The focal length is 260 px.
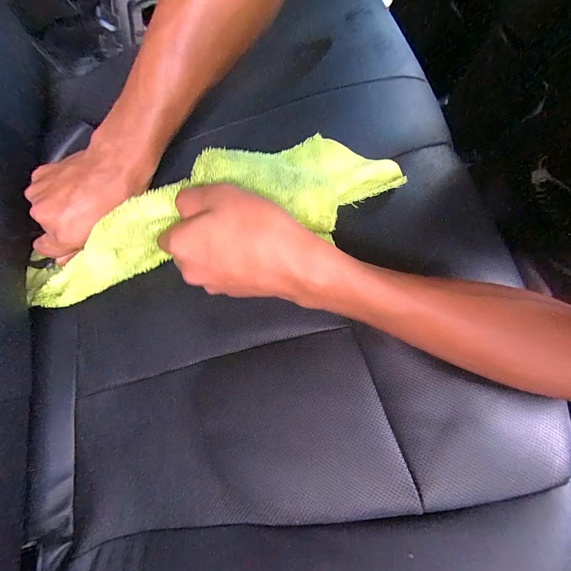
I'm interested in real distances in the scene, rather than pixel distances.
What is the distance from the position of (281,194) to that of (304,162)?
0.08 meters

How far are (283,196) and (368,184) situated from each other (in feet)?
0.34

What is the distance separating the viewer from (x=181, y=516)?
0.749ft

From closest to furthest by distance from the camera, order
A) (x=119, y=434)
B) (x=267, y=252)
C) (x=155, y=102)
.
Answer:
1. (x=267, y=252)
2. (x=155, y=102)
3. (x=119, y=434)

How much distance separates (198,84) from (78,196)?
0.15 m

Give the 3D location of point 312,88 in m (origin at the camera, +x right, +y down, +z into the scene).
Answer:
(0.031, -0.225, 0.296)

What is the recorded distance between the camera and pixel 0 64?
330 mm

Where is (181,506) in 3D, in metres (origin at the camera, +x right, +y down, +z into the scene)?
(-0.092, 0.197, 0.231)

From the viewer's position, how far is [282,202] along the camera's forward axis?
216 millimetres

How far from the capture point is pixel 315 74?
30.1cm

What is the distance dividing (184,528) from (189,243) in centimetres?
24.5

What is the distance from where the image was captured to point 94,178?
24.7 cm

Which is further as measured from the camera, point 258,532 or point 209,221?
point 258,532

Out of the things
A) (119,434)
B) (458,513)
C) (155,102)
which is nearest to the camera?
(458,513)

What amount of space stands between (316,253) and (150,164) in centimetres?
20.7

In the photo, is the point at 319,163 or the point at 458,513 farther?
the point at 319,163

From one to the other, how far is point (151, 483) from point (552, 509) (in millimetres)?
322

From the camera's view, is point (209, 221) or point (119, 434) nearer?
point (209, 221)

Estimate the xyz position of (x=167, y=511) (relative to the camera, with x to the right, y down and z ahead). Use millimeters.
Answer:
(-106, 202, 231)

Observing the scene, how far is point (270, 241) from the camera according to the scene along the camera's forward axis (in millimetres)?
170

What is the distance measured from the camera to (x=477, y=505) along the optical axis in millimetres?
193

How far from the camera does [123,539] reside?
22.7 centimetres

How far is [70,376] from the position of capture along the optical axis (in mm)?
270
